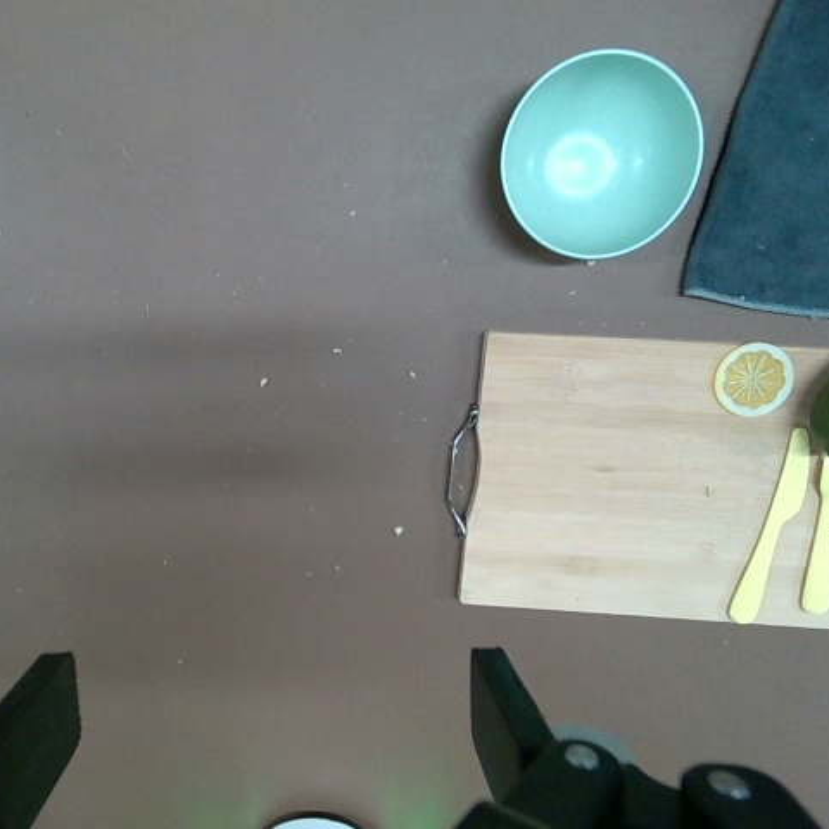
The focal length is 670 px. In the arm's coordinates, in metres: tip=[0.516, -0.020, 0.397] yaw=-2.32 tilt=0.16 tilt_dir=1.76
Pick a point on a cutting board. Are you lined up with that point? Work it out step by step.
Cutting board: pixel (619, 475)
Where the gripper would land: (346, 375)
Gap right in the picture ~ 0.220 m
Gap up in the picture ~ -0.079 m
Picture right, in the arm's axes = (cos(yaw), sin(yaw)) = (cos(-2.32), sin(-2.32)) = (-0.681, -0.732)
Picture up, in the arm's axes = (-sin(yaw), cos(yaw)) = (0.732, -0.681)
Move = gap right * picture right + gap up * picture up = 0.220 * (-0.681, -0.732) + (-0.079) * (0.732, -0.681) = (-0.208, -0.107) m
Goal = tip + move = (0.516, -0.020) + (-0.208, -0.107) = (0.308, -0.127) m
Distance to move = sqrt((-0.208)**2 + (-0.107)**2) = 0.234 m
Lined up (within 0.02 m)? 0.234 >= 0.02, so no
